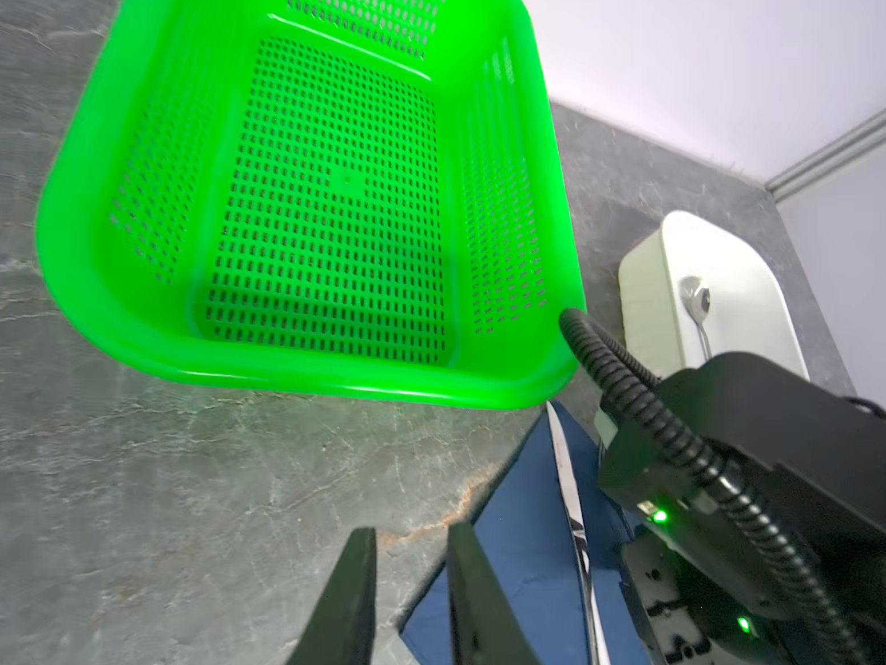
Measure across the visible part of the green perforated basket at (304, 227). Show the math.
Actual size ≈ 27.3 cm
Edges: (41, 200), (565, 200)
Apparent size = 565 - 41 = 524 px
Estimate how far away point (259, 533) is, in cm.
22.0
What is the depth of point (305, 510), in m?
0.232
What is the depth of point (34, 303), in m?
0.219
